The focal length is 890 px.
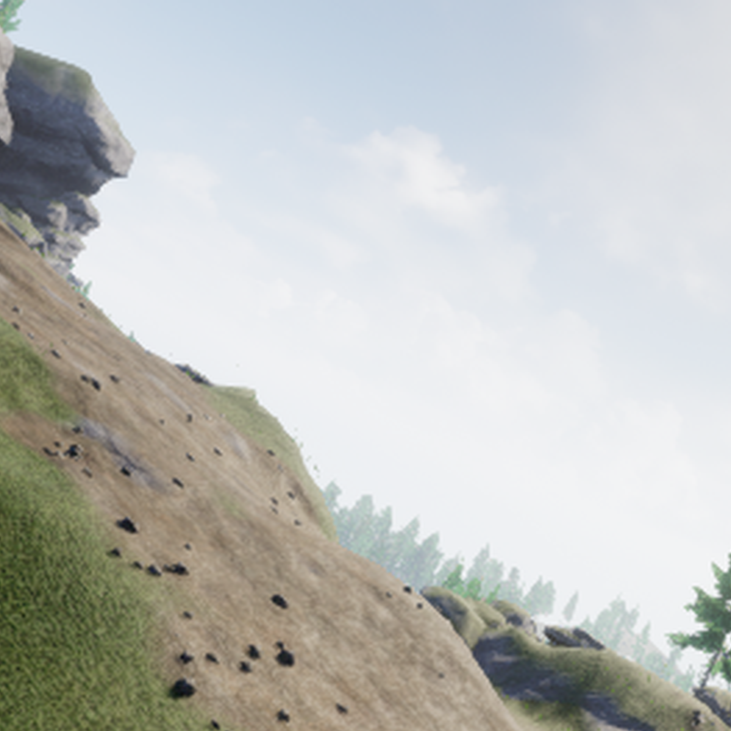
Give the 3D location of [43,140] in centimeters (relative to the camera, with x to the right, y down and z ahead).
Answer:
(-2755, -2004, 8676)

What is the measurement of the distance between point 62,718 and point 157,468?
8798 mm

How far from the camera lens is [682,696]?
3098 cm

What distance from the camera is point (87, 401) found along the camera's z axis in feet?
68.2

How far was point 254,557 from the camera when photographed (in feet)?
60.3

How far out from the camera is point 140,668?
41.2ft

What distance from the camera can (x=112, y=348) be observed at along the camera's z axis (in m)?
28.0

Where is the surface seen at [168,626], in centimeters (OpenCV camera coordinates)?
(-271, 384, 1380)

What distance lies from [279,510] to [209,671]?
381 inches

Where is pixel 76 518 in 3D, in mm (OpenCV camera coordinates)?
(-4329, 2421, 15131)

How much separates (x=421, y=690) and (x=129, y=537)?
6161mm

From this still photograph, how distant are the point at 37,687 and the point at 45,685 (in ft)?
0.40

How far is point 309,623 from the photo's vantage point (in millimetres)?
17008

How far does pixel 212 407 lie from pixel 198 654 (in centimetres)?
1601

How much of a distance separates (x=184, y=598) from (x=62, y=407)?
659 cm

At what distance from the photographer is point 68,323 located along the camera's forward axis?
91.2 feet

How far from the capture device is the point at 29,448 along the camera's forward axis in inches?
674

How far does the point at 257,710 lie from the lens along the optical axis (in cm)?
1319

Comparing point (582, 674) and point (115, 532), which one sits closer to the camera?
point (115, 532)
